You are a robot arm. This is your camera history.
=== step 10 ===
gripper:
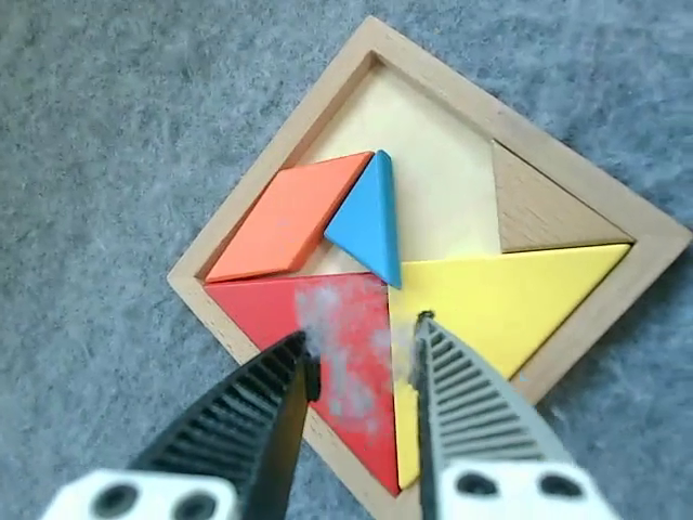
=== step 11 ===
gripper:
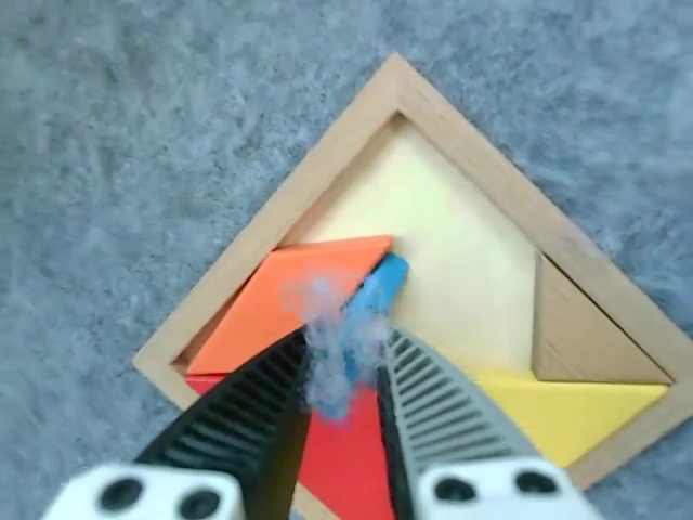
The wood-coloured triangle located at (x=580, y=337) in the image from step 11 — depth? 12.8 cm
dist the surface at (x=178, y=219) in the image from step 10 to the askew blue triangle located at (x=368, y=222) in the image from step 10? 8.4 cm
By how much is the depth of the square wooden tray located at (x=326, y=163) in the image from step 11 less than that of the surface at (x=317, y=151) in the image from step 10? 4.3 cm
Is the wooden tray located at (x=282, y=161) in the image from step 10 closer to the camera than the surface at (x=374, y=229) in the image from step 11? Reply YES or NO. NO
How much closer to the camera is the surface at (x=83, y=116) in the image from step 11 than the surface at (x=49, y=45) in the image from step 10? 8.8 cm
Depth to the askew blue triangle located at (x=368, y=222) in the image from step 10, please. 15.2 cm
